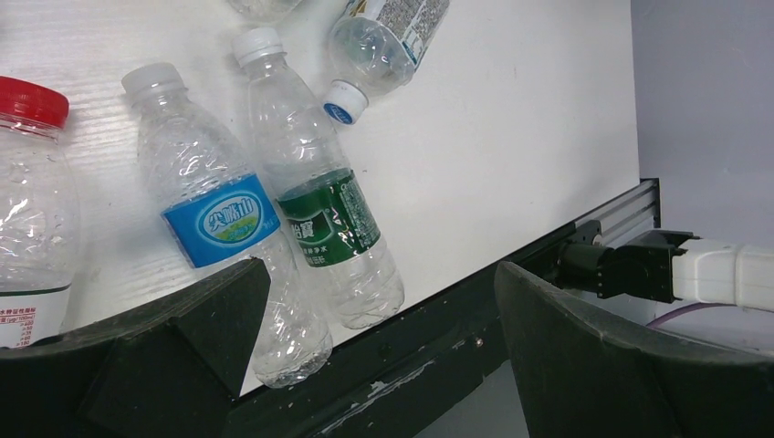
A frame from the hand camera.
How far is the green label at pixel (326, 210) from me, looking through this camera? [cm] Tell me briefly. Looks like 27.7 centimeters.
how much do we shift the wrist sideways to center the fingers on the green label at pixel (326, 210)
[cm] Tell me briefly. 4.3 centimeters to the left.
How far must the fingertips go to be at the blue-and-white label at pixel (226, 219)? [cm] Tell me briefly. It's 13.0 centimeters.
